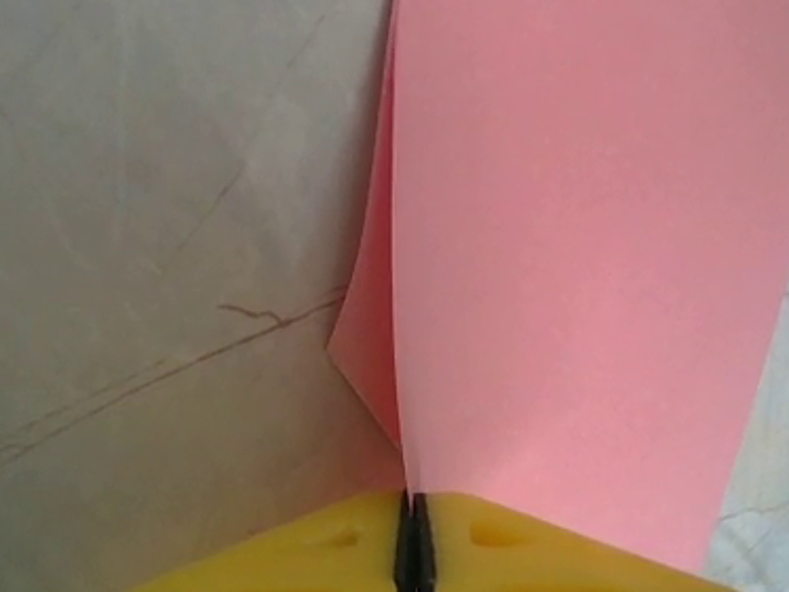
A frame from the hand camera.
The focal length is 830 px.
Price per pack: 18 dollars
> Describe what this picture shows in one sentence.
A yellow gripper with dark tips pinches the edge of a folded pink sheet over a pale, veined surface.
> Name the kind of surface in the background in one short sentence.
It is a greyish, marble-like surface with thin brown veins.
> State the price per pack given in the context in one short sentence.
The price per pack is 18 dollars.
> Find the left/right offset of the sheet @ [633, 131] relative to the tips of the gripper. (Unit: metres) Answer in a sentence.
The TCP must translate sideways to align with the sheet @ [633, 131], by 0.03 meters to the right.
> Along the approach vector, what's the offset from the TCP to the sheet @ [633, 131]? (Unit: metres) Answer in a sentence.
The approach depth from the fingertips to the sheet @ [633, 131] is about 0.03 meters.
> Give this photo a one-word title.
Pinched
